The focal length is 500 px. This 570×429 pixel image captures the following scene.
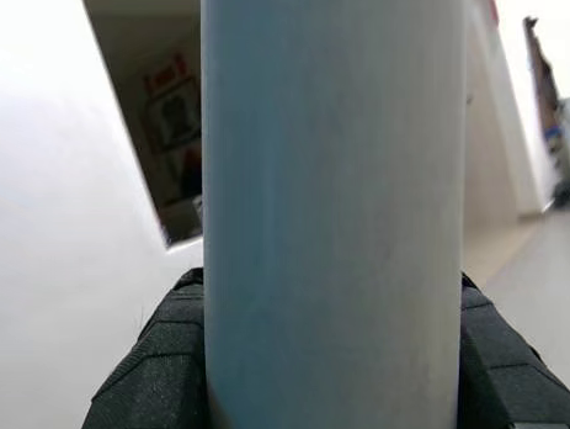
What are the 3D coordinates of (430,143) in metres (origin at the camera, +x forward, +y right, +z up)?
(0.061, 0.017, 0.008)

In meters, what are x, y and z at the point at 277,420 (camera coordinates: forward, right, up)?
(0.059, -0.001, -0.025)

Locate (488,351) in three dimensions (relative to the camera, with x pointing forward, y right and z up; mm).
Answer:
(66, 27, -18)

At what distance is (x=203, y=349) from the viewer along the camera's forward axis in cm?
6.9

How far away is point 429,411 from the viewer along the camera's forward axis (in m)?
0.062

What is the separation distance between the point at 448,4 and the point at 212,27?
29 mm

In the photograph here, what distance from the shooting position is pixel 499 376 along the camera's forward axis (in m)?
0.062

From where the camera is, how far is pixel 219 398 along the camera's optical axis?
2.51 inches

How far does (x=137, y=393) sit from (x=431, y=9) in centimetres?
5.8

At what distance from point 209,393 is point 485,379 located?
3.5cm

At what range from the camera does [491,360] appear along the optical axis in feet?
0.212

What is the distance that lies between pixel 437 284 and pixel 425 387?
0.013 meters

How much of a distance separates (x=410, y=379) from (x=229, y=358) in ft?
0.073

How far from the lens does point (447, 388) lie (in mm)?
64

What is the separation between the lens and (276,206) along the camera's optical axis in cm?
5.8

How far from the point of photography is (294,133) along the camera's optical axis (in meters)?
0.057

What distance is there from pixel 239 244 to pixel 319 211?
0.011m

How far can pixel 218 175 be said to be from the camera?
0.212 ft
